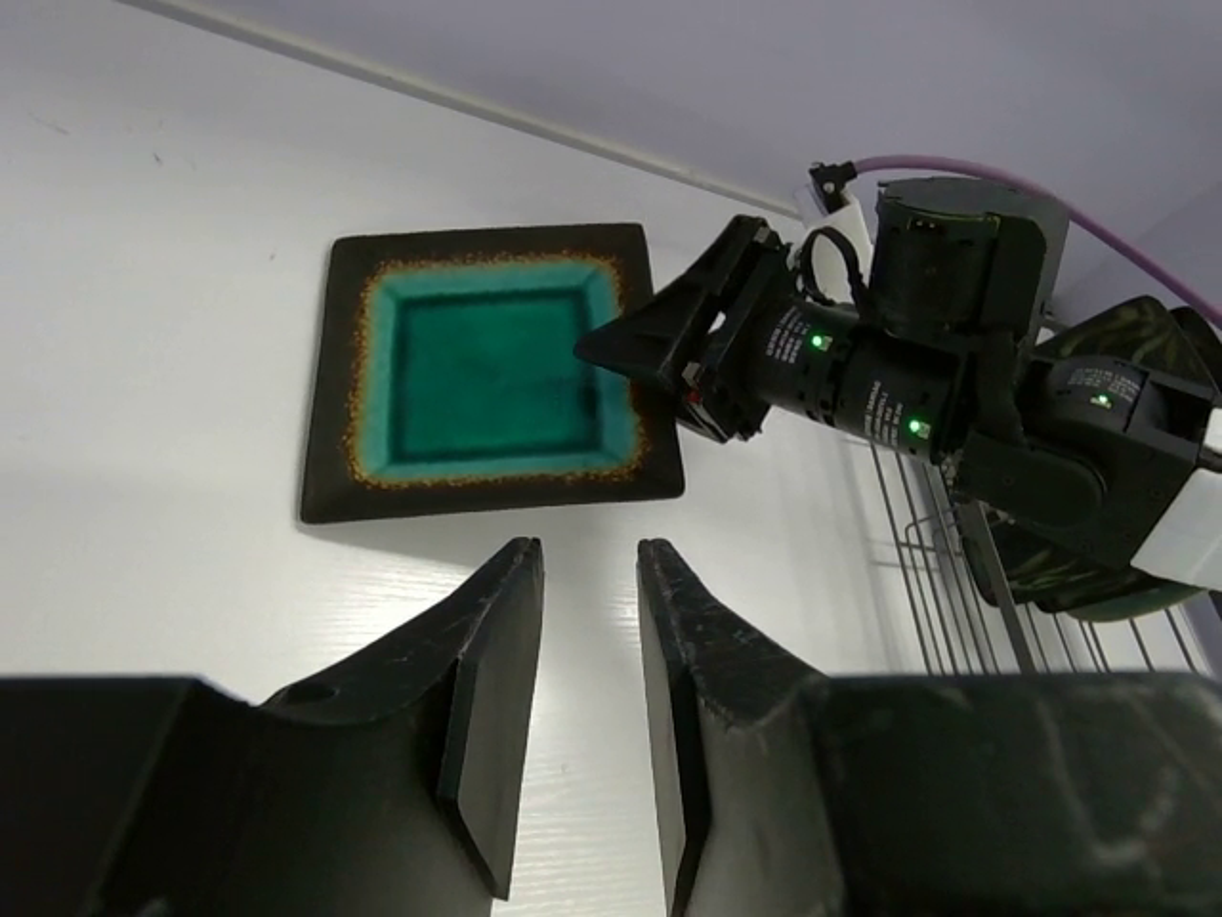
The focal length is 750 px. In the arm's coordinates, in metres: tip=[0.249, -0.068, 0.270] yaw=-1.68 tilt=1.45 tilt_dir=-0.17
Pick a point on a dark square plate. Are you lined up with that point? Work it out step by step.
Dark square plate: at (455, 400)
Where the gripper would land if lowered straight down: (375, 762)
Offset right in the picture ~ 0.009 m
Offset up in the picture ~ 0.187 m
Picture right, in the arm's axes = (cos(yaw), sin(yaw)) = (cos(-1.68), sin(-1.68)) = (-0.109, -0.994)
Picture up, in the arm's axes = (-sin(yaw), cos(yaw)) = (0.994, -0.109)
Move = offset right * picture right + offset up * picture up = 0.009 * (-0.109, -0.994) + 0.187 * (0.994, -0.109) = (0.185, -0.029) m
Target = tip + move = (0.249, -0.068) + (0.185, -0.029) = (0.434, -0.097) m
Length of the move = sqrt(0.185**2 + (-0.029)**2) = 0.187 m
Lined up (within 0.02 m)? 0.187 >= 0.02, so no
